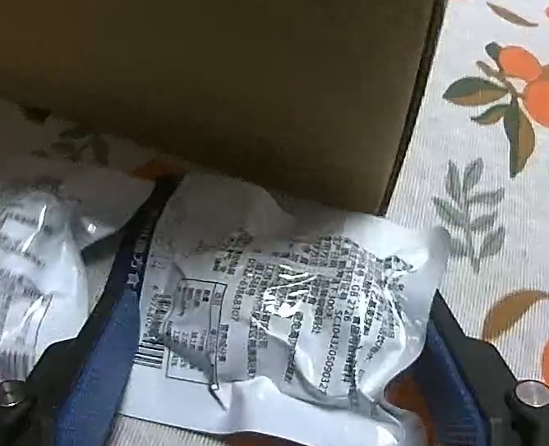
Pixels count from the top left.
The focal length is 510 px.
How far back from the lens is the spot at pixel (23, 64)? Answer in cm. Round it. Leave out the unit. 14
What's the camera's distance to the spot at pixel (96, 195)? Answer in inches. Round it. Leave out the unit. 6
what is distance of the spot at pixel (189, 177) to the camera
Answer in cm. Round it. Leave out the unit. 14
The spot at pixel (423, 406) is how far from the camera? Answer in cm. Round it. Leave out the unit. 11
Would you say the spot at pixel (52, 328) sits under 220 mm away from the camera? yes
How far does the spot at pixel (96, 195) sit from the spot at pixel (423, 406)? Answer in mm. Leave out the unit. 107
